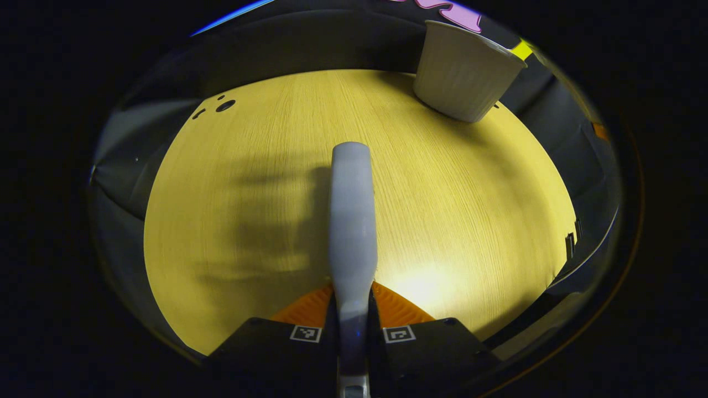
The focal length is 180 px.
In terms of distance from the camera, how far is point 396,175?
0.660ft

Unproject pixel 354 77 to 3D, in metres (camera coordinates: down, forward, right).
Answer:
(-0.321, 0.304, 0.004)

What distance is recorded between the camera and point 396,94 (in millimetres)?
281

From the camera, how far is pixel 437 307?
142 millimetres

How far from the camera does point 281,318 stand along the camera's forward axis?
0.264 ft

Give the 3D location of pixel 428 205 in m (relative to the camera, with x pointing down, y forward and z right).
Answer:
(0.004, 0.189, 0.087)

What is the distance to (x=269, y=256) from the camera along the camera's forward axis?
15.5cm

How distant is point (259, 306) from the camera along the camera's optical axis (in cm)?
13.3

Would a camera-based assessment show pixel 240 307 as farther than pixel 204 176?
No

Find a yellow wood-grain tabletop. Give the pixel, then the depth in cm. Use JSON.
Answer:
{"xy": [470, 210], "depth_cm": 19.0}

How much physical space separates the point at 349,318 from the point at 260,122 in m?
0.305

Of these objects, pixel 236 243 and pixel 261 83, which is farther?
pixel 261 83

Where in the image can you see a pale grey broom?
(351, 221)

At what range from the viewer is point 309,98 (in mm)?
259

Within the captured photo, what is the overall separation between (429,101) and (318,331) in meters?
0.390

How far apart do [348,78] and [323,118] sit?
18.5 centimetres

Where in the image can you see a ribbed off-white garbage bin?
(461, 72)

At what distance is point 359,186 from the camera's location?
12.7 cm

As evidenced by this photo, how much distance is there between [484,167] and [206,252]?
1.352ft

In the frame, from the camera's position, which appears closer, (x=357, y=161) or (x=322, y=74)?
(x=357, y=161)
